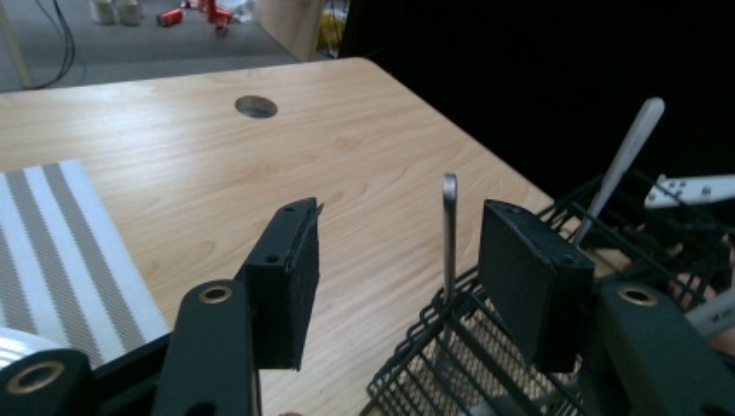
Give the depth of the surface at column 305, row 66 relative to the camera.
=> 22 in.
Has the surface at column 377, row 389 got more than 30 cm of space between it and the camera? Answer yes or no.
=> no
